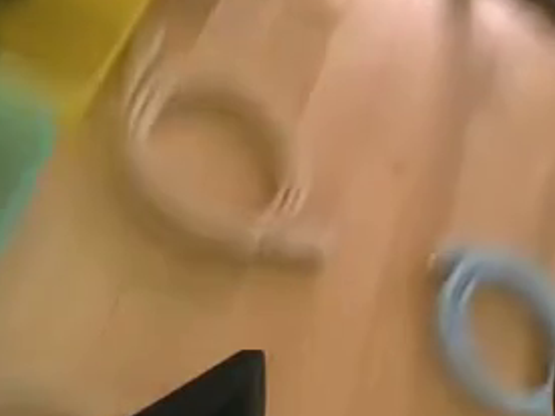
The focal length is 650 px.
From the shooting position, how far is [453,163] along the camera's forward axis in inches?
21.89

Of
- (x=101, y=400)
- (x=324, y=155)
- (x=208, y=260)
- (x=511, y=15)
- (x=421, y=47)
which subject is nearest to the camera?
(x=101, y=400)

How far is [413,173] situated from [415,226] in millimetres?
48

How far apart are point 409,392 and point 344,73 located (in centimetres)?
26.5

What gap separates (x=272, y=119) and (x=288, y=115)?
2.0cm

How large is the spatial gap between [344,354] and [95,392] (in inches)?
6.40

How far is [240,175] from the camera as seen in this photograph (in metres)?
0.465

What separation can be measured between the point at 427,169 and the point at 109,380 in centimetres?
30.5

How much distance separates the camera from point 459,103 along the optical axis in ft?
1.937

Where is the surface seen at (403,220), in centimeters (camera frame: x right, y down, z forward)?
(10.0, 1.0, 50.7)

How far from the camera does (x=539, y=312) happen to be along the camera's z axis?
509 millimetres

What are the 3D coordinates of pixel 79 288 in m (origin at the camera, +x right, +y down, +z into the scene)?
(-0.114, 0.047, 0.389)

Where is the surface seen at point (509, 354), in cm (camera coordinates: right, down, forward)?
(18.4, 11.5, 49.0)

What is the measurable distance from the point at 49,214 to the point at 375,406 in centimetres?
24.0

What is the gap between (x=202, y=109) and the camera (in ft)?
1.563

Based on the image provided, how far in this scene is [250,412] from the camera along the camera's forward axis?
9.4 centimetres

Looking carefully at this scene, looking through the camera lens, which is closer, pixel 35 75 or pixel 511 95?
pixel 35 75

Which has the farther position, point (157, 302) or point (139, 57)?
point (139, 57)

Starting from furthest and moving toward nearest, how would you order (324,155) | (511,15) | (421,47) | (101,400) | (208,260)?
1. (511,15)
2. (421,47)
3. (324,155)
4. (208,260)
5. (101,400)

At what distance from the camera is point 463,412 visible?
45.3 cm

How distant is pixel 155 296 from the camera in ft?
1.326

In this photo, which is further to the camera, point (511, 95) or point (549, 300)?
point (511, 95)

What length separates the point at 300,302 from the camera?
441 millimetres
